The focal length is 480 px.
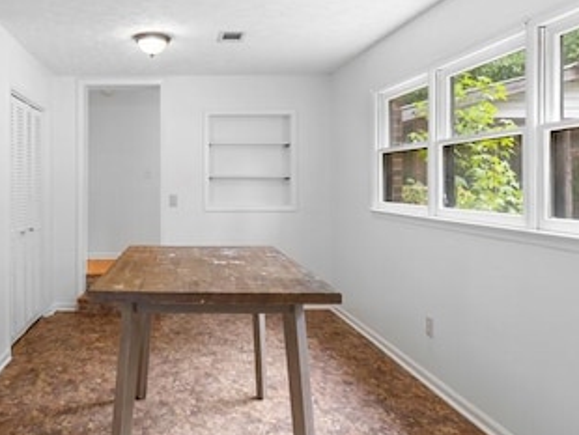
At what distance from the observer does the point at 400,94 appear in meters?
3.92

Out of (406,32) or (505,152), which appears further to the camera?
(406,32)

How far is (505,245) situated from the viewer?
2642 millimetres

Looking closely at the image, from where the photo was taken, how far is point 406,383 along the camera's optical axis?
3284mm

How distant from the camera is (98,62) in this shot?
3892mm

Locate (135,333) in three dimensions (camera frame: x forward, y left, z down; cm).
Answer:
(174, 59, 44)

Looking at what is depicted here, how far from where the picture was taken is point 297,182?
4996 millimetres

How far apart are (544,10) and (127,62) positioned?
9.98ft

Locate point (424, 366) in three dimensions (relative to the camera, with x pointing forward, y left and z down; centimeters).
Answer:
(335, -78, 92)

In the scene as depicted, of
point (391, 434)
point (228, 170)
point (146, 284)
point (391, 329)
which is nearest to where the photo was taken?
point (146, 284)

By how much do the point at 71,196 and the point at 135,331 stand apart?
10.2 feet

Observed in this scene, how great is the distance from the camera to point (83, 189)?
4399 mm

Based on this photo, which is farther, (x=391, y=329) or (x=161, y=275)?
(x=391, y=329)

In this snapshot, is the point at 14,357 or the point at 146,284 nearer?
the point at 146,284

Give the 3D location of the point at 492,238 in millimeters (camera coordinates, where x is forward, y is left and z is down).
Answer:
(2733, -961, 87)

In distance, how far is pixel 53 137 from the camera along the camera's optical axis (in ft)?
14.0

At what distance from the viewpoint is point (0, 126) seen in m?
2.82

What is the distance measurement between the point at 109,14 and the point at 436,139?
226cm

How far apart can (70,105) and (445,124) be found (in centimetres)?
330

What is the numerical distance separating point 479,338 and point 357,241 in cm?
174

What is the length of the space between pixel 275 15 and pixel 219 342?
2463mm

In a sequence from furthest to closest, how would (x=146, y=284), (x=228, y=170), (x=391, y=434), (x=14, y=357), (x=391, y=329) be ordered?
(x=228, y=170)
(x=391, y=329)
(x=14, y=357)
(x=391, y=434)
(x=146, y=284)

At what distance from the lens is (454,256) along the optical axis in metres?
3.06
